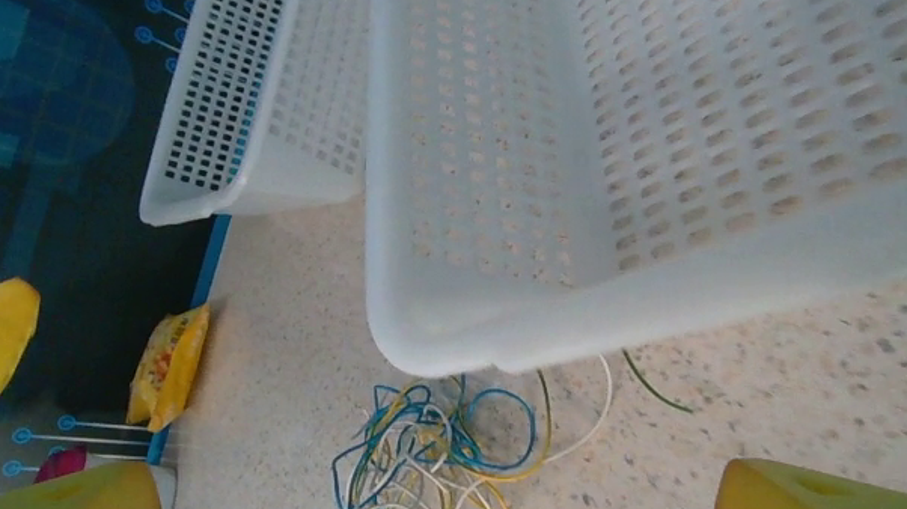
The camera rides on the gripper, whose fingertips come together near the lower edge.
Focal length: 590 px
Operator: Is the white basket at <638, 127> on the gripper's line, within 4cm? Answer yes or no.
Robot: No.
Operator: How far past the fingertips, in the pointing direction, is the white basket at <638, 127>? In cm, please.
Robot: Estimated 20.2cm.
